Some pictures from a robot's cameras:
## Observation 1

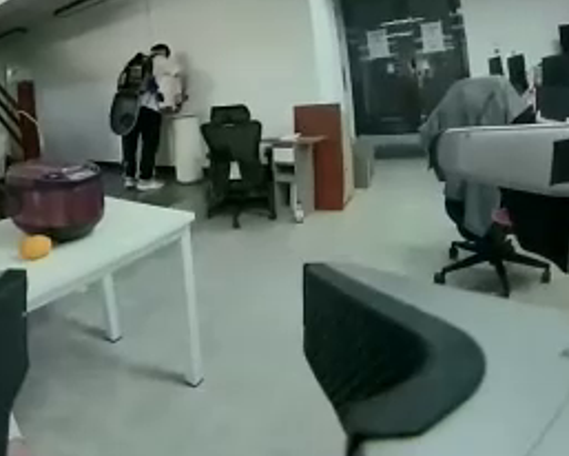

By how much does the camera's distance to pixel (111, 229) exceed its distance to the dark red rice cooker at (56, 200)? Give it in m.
0.21 m.
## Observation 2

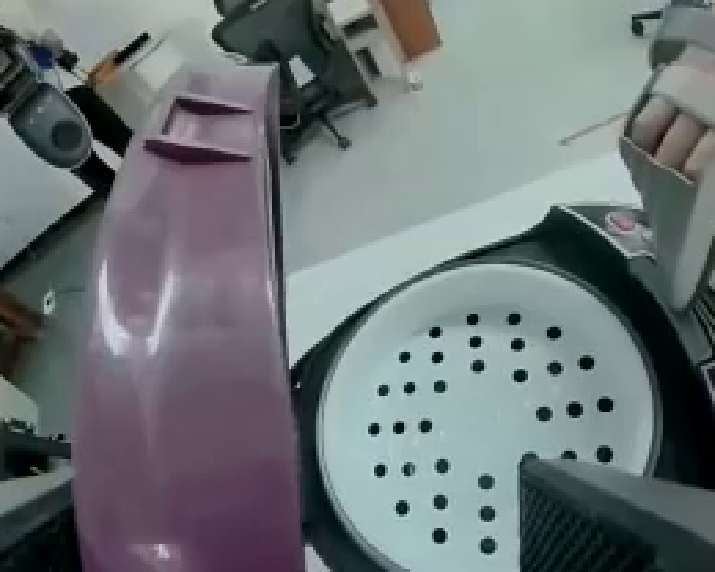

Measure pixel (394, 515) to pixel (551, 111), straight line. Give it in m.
1.91 m.
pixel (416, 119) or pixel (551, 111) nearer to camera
Pixel (551, 111).
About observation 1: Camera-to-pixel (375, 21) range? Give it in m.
4.67 m.
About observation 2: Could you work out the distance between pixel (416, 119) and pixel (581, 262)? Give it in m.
2.02 m.
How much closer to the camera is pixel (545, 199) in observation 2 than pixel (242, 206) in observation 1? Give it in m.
2.67 m.
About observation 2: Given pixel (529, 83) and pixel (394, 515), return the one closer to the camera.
Pixel (394, 515).
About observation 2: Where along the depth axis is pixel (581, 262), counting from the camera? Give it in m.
0.29 m.
